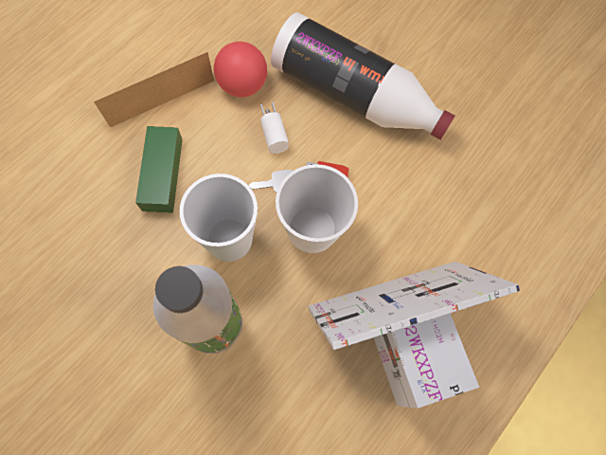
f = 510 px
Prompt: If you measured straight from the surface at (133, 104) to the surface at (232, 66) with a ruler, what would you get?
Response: 11.9 cm

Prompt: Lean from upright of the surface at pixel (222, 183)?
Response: 7°

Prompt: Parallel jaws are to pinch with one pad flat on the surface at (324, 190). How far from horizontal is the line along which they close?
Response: 8°

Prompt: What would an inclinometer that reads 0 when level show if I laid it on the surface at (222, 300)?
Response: 65°

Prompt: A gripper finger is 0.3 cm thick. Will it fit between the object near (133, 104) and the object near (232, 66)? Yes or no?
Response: yes

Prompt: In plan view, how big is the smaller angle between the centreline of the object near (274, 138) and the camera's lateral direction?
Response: 74°

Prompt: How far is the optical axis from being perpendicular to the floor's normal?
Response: 72°

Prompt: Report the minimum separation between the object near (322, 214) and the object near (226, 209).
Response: 1.8 cm

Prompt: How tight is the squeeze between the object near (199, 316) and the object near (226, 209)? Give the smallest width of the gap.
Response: 2.5 cm

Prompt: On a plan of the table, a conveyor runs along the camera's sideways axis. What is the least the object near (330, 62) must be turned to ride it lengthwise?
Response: 32°

